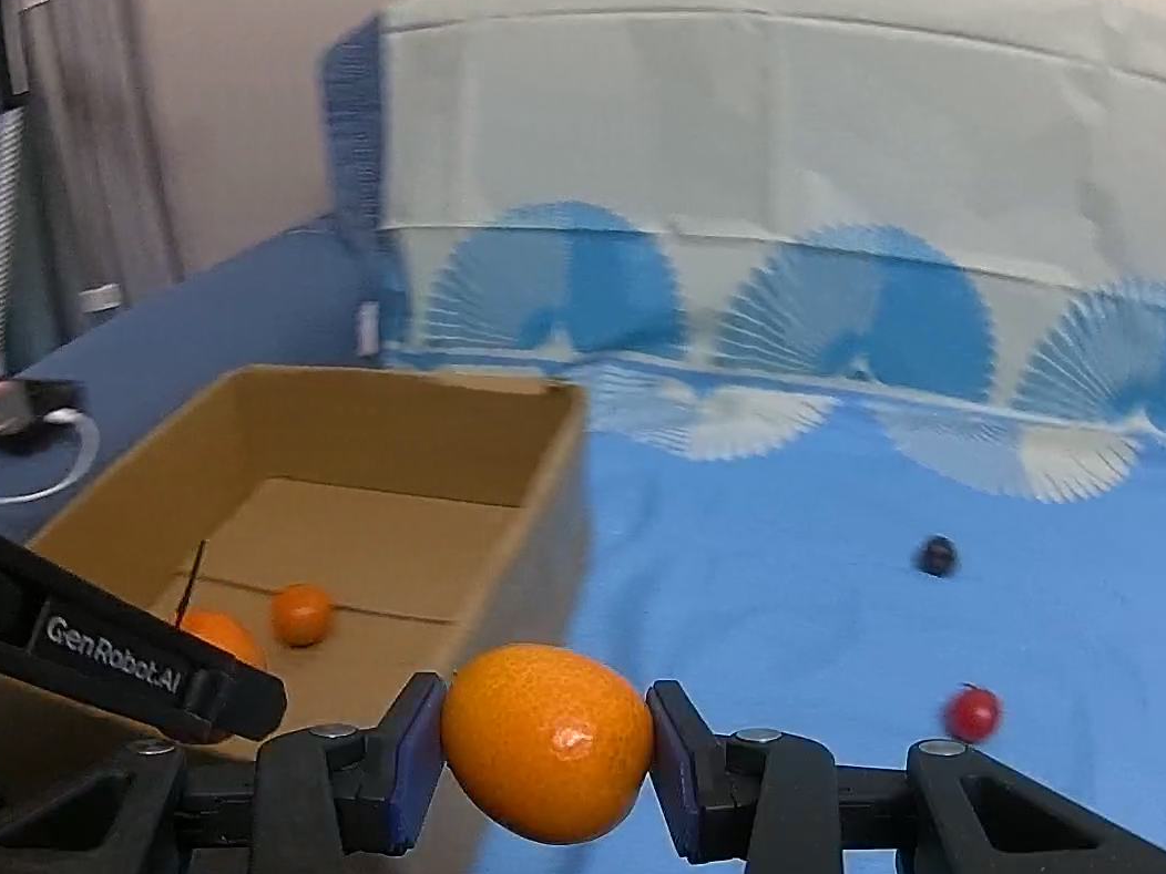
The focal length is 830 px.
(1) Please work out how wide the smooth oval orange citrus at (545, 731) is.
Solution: 3.3 centimeters.
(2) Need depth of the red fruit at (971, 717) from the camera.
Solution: 40.5 centimeters.
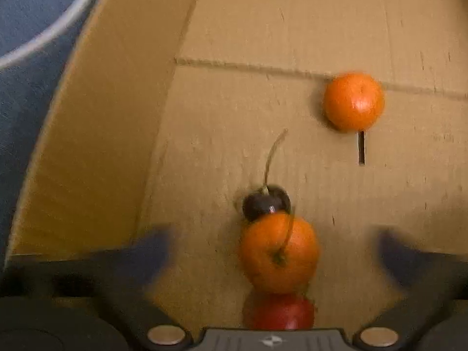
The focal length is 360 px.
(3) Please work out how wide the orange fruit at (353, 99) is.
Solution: 3.9 centimeters.
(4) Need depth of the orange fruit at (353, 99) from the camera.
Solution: 21.3 centimeters.
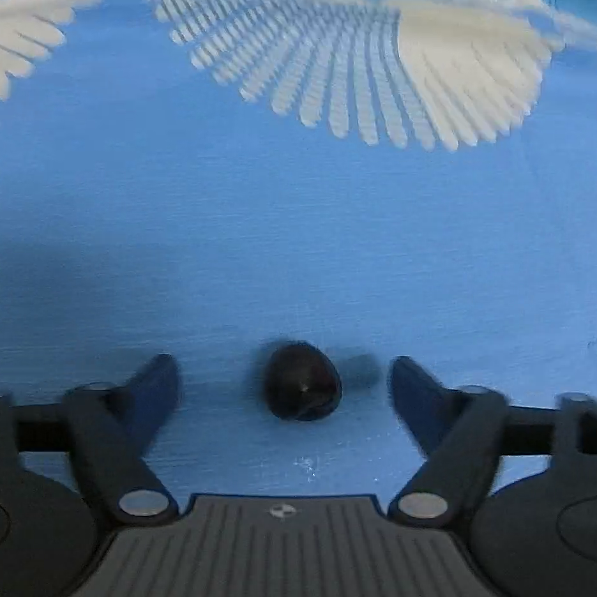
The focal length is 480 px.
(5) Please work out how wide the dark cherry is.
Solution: 2.5 centimeters.
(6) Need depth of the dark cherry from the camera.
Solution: 14.7 centimeters.
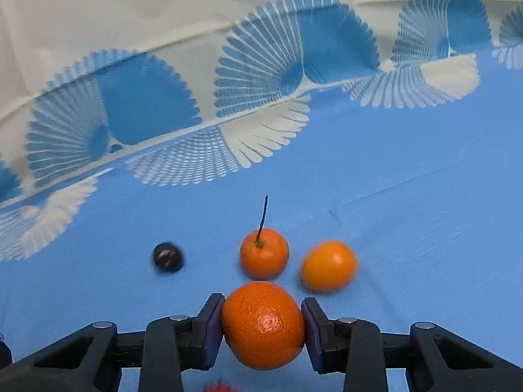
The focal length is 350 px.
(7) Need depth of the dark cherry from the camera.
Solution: 28.0 centimeters.
